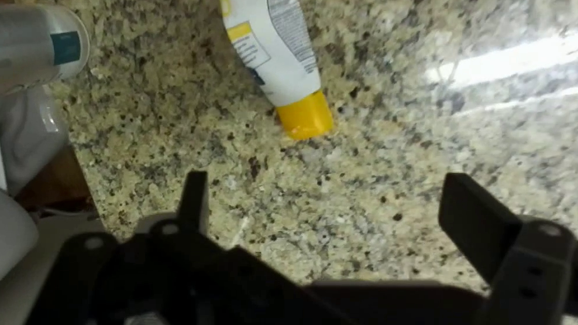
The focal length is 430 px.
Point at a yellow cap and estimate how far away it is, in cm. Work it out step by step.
Pixel: (305, 115)
Endpoints: (283, 126), (328, 109)
Span in pixels = √((328 - 283)² + (126 - 109)²) = 48 px
Actual span ≈ 3.3 cm
Depth = focal length × actual span / span in pixels = 430 × 3.3 / 48 = 29.6 cm
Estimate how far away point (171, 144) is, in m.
0.355
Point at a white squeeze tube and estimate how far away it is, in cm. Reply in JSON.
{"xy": [261, 10], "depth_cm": 26.7}
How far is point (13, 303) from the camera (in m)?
0.796
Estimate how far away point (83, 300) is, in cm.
8.8
